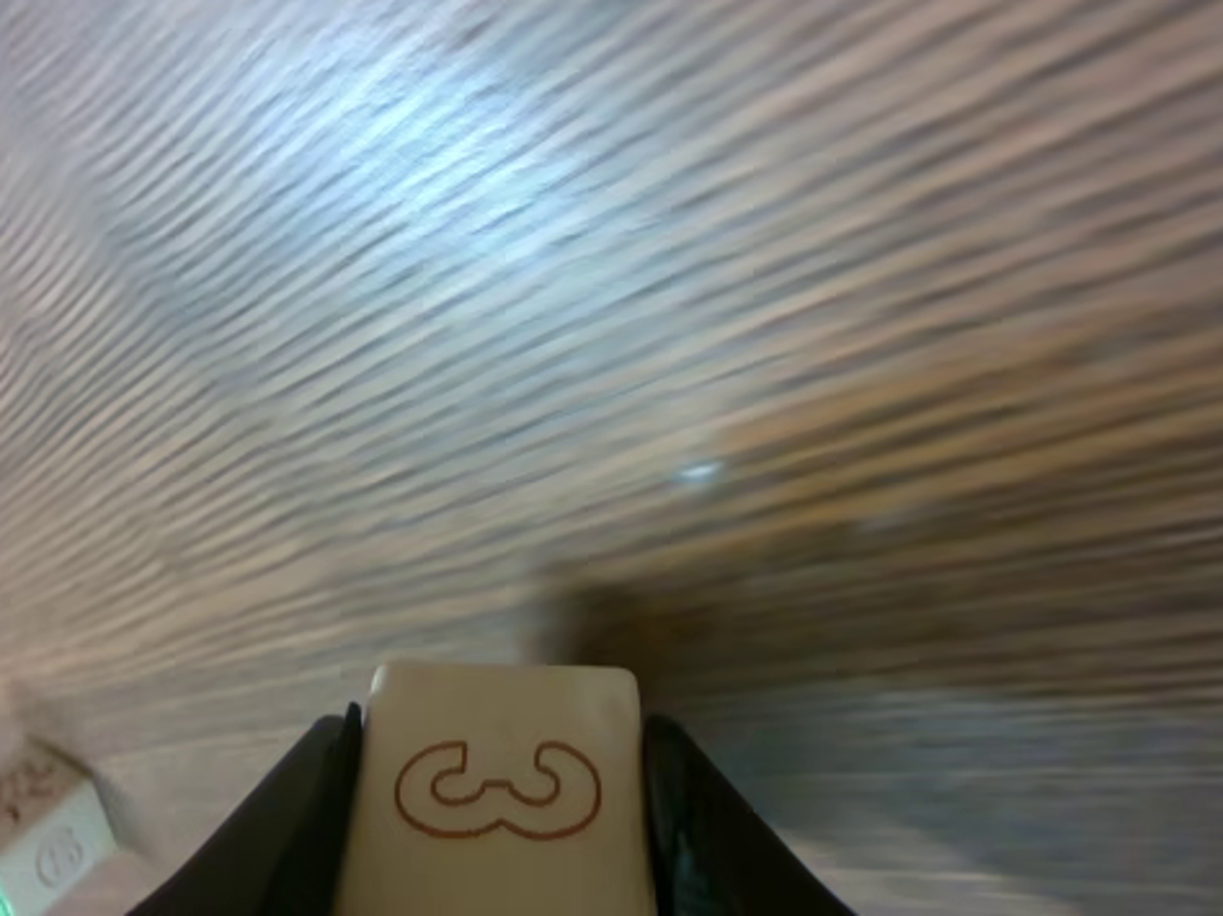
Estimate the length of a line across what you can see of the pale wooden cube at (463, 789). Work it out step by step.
Actual span ≈ 2.8 cm
Edge pixels: (357, 789), (641, 789)
Span in pixels = 641 - 357 = 284 px
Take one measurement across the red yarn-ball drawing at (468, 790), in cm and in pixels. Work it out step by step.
Actual span ≈ 2.0 cm
Edge pixels: (396, 790), (599, 790)
Span in pixels = 599 - 396 = 203 px
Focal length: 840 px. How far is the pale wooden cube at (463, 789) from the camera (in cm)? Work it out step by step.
Distance = focal length * actual span / span in pixels = 840 * 2.8 / 284 = 8.3 cm
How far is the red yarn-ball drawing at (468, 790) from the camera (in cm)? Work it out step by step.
Distance = focal length * actual span / span in pixels = 840 * 2.0 / 203 = 8.3 cm
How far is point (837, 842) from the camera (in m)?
0.10
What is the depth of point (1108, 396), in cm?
6.7
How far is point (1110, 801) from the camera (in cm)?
8.2
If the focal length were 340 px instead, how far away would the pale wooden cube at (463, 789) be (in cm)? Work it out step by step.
Distance = focal length * actual span / span in pixels = 340 * 2.8 / 284 = 3.4 cm
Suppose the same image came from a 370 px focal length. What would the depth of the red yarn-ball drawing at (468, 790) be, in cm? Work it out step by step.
Distance = focal length * actual span / span in pixels = 370 * 2.0 / 203 = 3.6 cm
